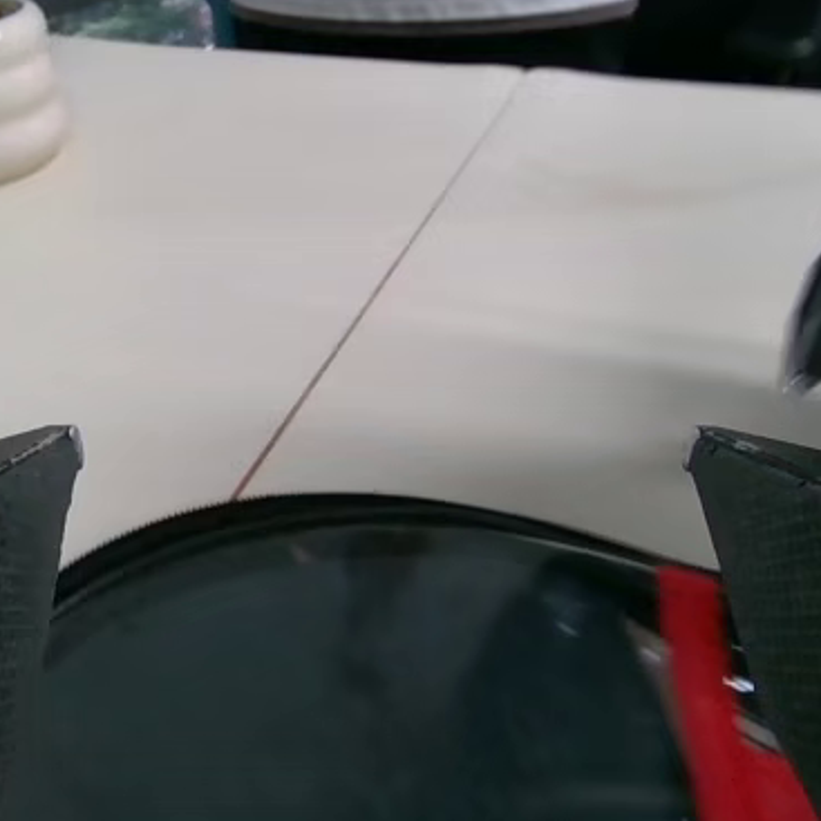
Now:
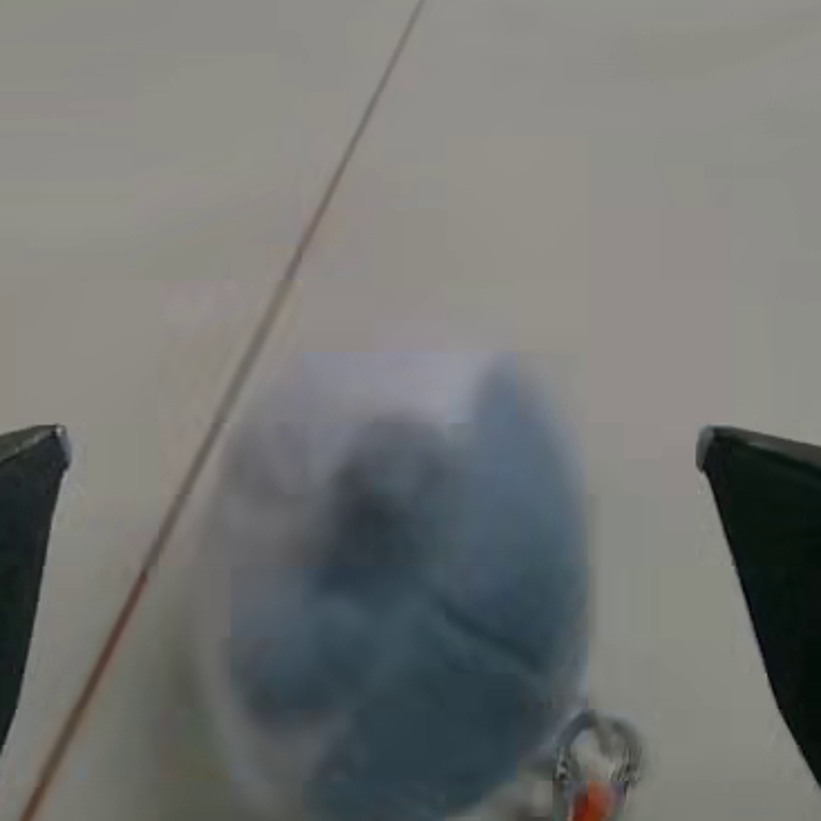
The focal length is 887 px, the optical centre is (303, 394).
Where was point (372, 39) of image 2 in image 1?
[430, 177]
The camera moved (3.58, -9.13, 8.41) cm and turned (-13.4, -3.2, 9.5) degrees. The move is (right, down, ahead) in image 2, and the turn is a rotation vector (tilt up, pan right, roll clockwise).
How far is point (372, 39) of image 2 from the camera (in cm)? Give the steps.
In image 1: (430, 177)
Lens distortion: small
With the camera's turn undone = (430, 177) rotated by (13.4, 3.2, -9.5) degrees = (435, -88)
Disparity in y = -88 − 39 = -127 px
Pixels from centre = -88 − 394 = -482 px
Depth = (focal length × move down − pixels from centre × move ahead) ÷ disparity = (887 × (-9.13) − (-482) × 8.41) ÷ (-127) = (-8098.31 − (-4053.62)) ÷ (-127) = -4044.69 ÷ (-127) = 31.8 cm
